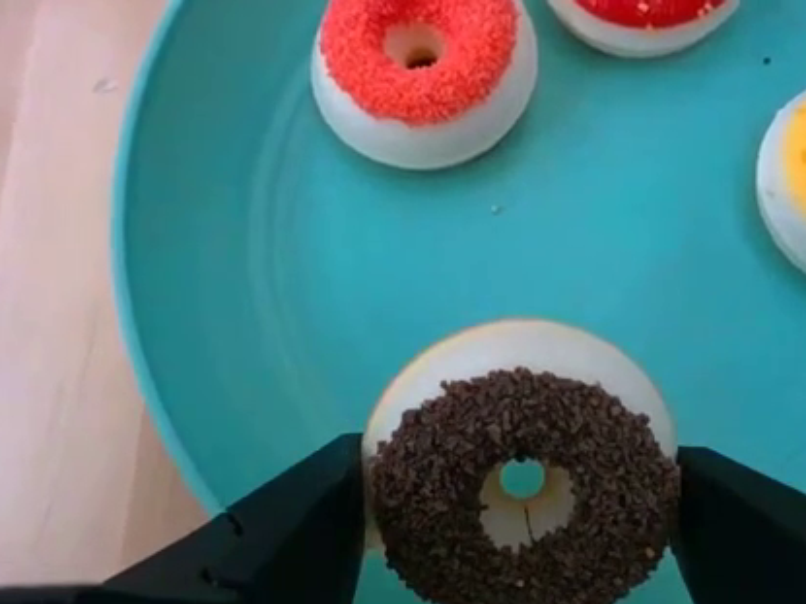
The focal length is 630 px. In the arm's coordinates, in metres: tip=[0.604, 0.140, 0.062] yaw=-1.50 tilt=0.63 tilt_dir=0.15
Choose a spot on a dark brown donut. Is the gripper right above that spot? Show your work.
Dark brown donut: at (505, 416)
Spot straight below the gripper: (523, 464)
Gap right in the picture ≈ -0.003 m
Gap up in the picture ≈ 0.004 m
Picture right, in the arm's axes = (cos(yaw), sin(yaw)) = (cos(-1.50), sin(-1.50)) = (0.071, -0.997)
Picture up, in the arm's axes = (-sin(yaw), cos(yaw)) = (0.997, 0.071)
Move = gap right × picture right + gap up × picture up = -0.003 × (0.071, -0.997) + 0.004 × (0.997, 0.071) = (0.004, 0.003) m
New position = tip + move = (0.604, 0.140) + (0.004, 0.003) = (0.608, 0.143) m
Distance to move = √(0.004² + 0.003²) = 0.005 m
Lined up (within 0.02 m)? 0.005 < 0.02, so yes
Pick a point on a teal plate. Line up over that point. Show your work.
Teal plate: at (307, 259)
Spot straight below the gripper: (523, 464)
Gap right in the picture ≈ -0.047 m
Gap up in the picture ≈ 0.048 m
Picture right, in the arm's axes = (cos(yaw), sin(yaw)) = (cos(-1.50), sin(-1.50)) = (0.071, -0.997)
Picture up, in the arm's axes = (-sin(yaw), cos(yaw)) = (0.997, 0.071)
Move = gap right × picture right + gap up × picture up = -0.047 × (0.071, -0.997) + 0.048 × (0.997, 0.071) = (0.045, 0.050) m
New position = tip + move = (0.604, 0.140) + (0.045, 0.050) = (0.649, 0.190) m
Distance to move = √(0.045² + 0.050²) = 0.067 m
Lined up already (within 0.02 m)? 0.067 ≥ 0.02, so no
